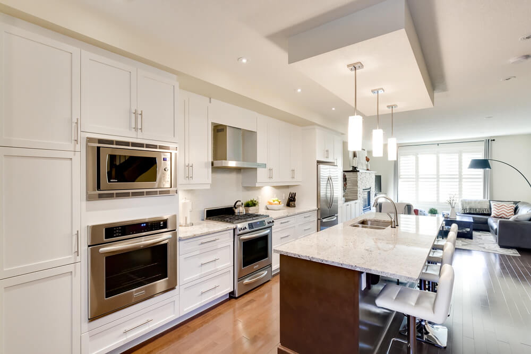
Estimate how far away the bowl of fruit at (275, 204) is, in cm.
450.0
